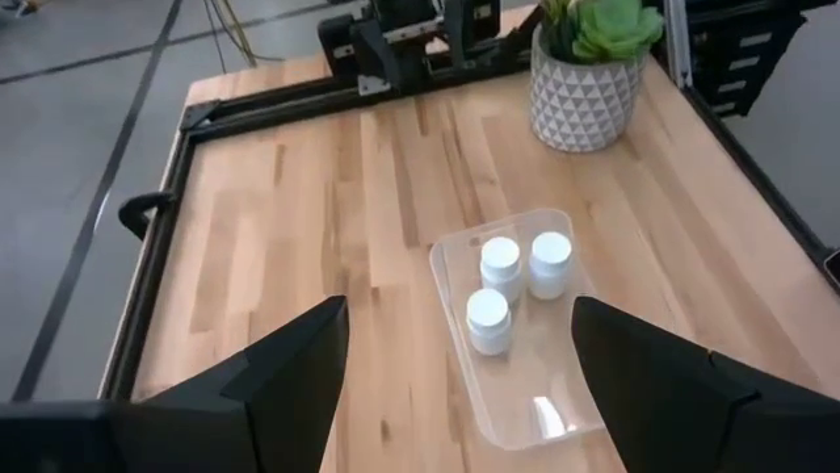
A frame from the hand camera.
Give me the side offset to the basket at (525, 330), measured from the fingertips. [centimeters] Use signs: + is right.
10.5
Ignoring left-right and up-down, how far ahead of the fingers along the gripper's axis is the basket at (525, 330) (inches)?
12.8
